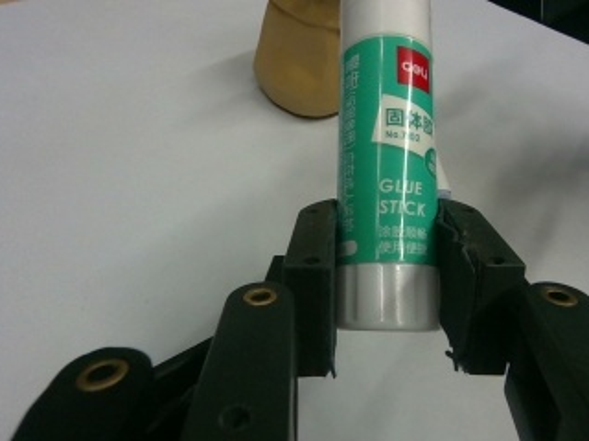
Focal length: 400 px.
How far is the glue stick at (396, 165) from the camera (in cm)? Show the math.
Real size ≈ 2.1 cm
Endpoints: (339, 165), (437, 165)
Size in pixels = 437 - 339 = 98 px
Depth = focal length × real size / size in pixels = 400 × 2.1 / 98 = 8.6 cm
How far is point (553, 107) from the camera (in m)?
0.343
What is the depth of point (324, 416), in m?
0.145
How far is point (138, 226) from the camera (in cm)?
18.2
